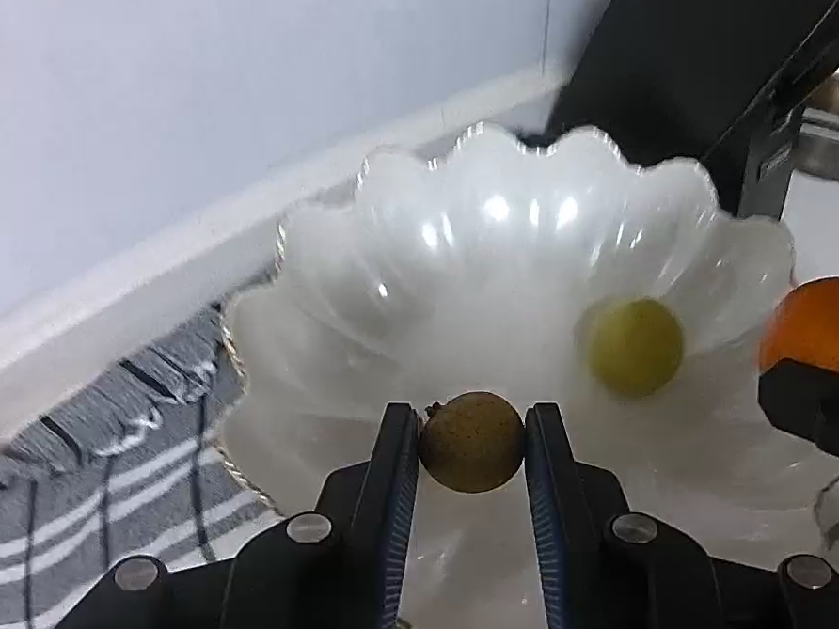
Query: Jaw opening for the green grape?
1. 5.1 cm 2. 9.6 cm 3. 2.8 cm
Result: 1. 5.1 cm
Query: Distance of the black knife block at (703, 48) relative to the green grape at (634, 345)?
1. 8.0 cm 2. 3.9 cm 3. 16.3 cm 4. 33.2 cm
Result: 3. 16.3 cm
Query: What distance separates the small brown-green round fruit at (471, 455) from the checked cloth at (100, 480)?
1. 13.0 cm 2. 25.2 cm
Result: 2. 25.2 cm
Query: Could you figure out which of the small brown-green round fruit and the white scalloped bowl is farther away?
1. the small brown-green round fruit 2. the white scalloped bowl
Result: 2. the white scalloped bowl
